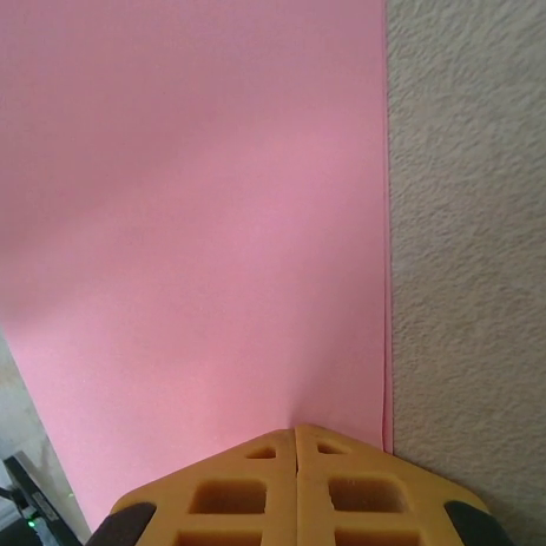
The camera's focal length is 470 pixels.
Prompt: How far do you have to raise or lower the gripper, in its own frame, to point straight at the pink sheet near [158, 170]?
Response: up: 5.1 cm

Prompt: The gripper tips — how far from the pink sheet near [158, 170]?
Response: 6.2 cm

